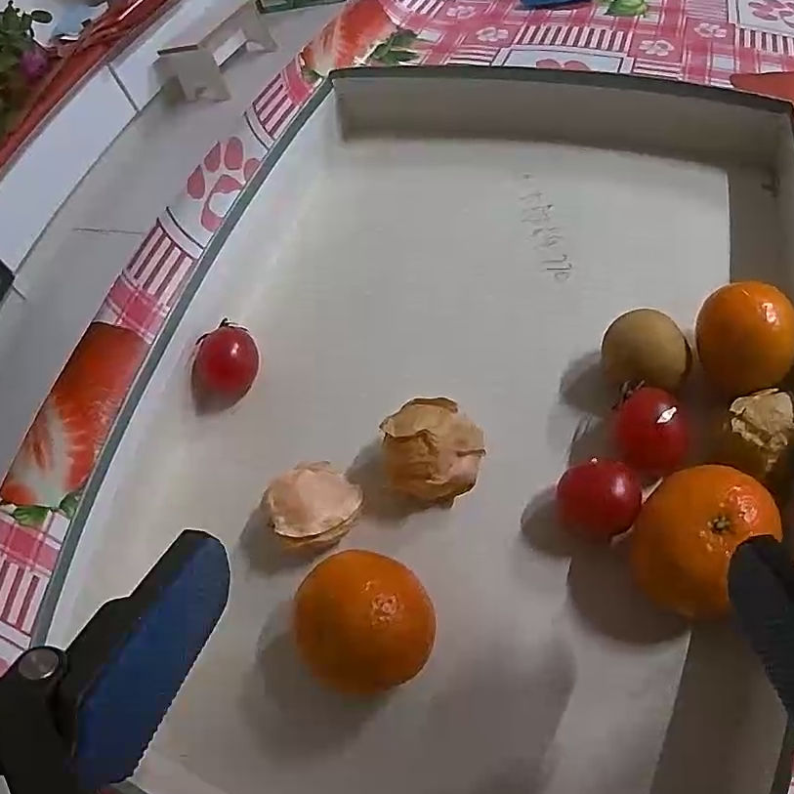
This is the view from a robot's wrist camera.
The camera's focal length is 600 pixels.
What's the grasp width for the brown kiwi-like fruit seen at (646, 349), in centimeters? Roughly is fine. Somewhere near 3 cm.
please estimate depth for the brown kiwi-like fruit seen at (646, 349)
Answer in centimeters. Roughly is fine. It's 17 cm away.
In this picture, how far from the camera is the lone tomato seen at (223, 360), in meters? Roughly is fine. That's 0.20 m.
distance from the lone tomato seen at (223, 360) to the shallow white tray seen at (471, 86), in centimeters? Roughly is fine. It's about 16 cm.
